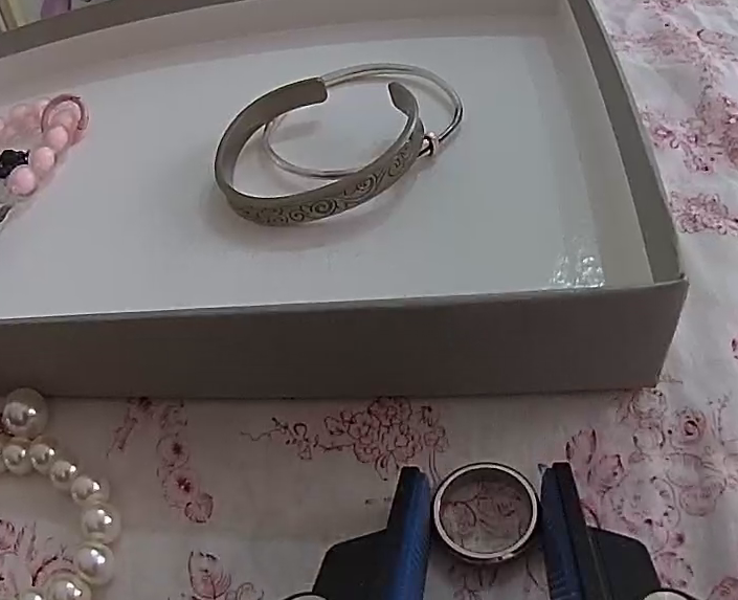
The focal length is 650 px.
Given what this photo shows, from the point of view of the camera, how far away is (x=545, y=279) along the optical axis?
15.9 cm

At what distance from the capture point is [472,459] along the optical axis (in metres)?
0.131

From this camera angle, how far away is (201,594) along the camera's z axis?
121 mm

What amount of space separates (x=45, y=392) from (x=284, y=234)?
81 millimetres

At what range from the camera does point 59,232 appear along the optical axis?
0.210m

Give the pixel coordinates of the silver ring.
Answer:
(486, 512)

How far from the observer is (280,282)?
174 mm

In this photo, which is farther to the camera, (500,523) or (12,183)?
(12,183)

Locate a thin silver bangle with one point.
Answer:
[374,119]

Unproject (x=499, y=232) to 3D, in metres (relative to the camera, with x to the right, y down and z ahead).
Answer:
(0.035, -0.018, 0.173)

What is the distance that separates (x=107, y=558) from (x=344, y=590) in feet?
0.232

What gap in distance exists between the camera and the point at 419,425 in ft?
0.455

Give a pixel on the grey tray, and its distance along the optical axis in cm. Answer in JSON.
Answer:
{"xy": [238, 350], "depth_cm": 13.2}

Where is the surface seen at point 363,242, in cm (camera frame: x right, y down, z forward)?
(-0.2, -1.6, 17.9)

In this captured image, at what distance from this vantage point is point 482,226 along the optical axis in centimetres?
17.6

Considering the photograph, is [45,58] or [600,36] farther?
[45,58]

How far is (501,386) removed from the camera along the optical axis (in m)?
0.135

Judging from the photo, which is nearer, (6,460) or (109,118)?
(6,460)

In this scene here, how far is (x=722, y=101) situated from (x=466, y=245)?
124 mm

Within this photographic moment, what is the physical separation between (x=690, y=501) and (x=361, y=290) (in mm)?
95
